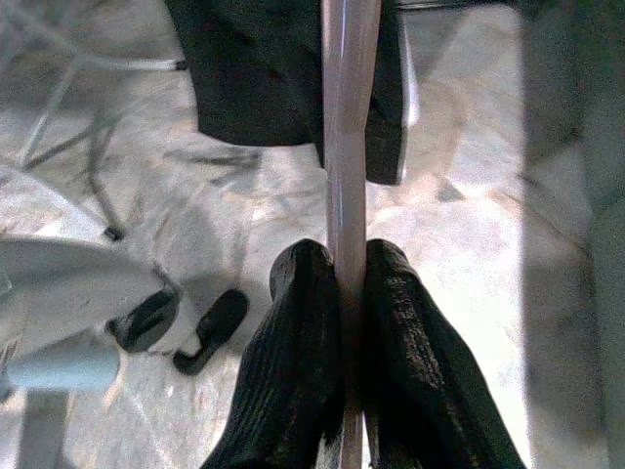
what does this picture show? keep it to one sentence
a blurry view down over a marbled floor, with two dark gripper fingers at the bottom, a pale tube-like bar running down the middle, black fabric hanging at the top and some light-colored objects and metal legs on the left.
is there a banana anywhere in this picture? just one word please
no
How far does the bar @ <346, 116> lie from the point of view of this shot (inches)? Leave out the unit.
3.1
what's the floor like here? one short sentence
it's a light floor with a marbled, stone-like pattern.
